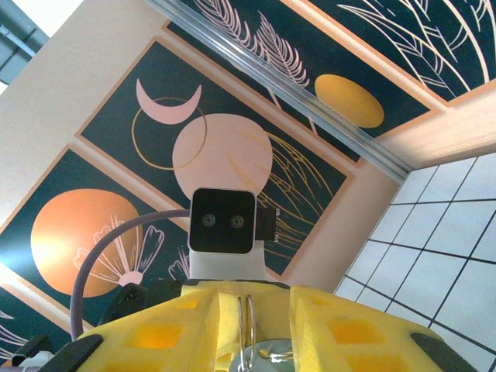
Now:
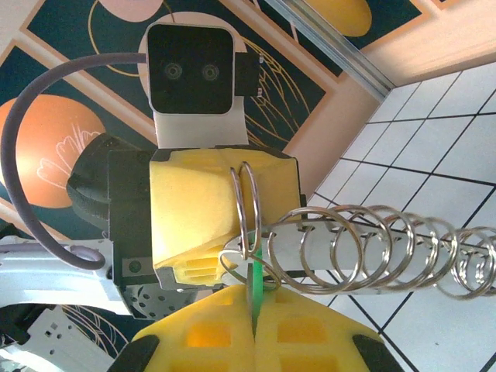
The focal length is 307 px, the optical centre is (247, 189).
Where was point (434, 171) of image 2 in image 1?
[471, 255]
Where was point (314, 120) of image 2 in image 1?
[337, 203]
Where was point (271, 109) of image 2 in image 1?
[296, 194]
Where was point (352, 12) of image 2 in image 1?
[365, 109]
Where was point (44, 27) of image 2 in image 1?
[95, 132]
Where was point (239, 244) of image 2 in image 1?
moved
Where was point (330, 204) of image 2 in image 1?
[364, 289]
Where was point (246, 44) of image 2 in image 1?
[271, 138]
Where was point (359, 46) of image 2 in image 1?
[374, 135]
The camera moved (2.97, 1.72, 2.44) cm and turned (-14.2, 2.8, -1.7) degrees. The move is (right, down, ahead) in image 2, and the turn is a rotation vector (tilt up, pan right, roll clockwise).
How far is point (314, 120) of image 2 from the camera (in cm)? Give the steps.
Match in image 1: (337, 203)
Lens distortion: small
Without the rotation = (337, 203) rotated by (14.2, -2.8, 1.7) degrees = (323, 129)
Parallax in x = 323 - 314 = 9 px, too small to triangulate
Estimated depth ≈ 75.4 cm
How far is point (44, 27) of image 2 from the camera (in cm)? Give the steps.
Match in image 1: (95, 132)
Lens distortion: small
Without the rotation = (95, 132) rotated by (14.2, -2.8, 1.7) degrees = (65, 39)
Parallax in x = 65 - 44 = 21 px
Pixels from centre = 65 - 247 = -182 px
Depth = (focal length × move right - pixels from centre × move ahead) / parallax = (307 × 2.97 - (-182) × 2.44) / 21 = (911.79 - (-444.08)) / 21 = 1355.87 / 21 = 64.6 cm
